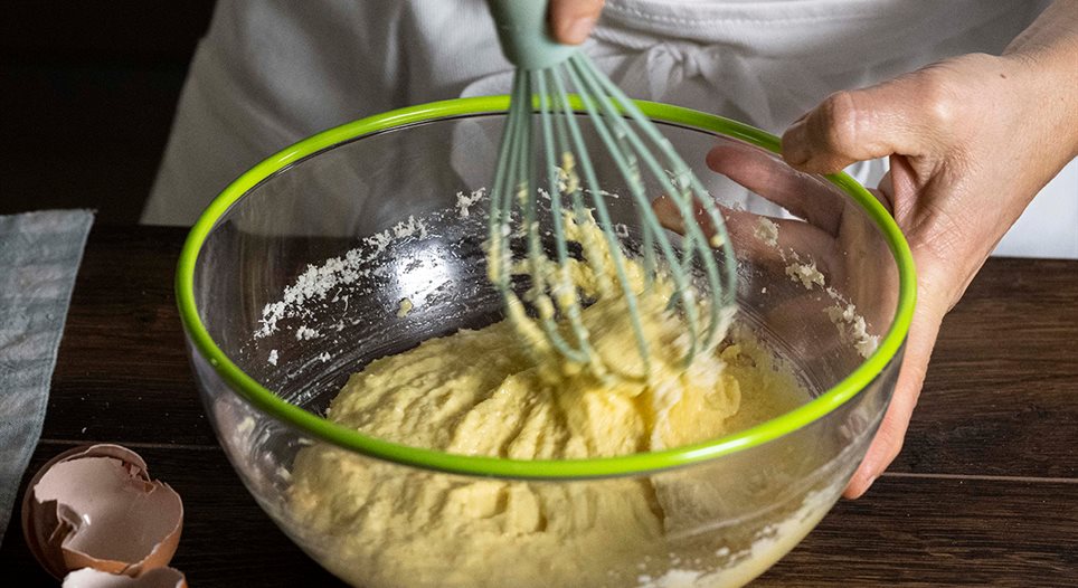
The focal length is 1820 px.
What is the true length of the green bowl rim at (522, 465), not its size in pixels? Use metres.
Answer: 0.217 metres
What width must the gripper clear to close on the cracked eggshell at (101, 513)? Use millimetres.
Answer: 41 millimetres
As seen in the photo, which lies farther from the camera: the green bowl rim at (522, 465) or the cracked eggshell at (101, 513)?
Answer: the cracked eggshell
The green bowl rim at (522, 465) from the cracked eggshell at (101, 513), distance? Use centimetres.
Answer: 16.9 centimetres
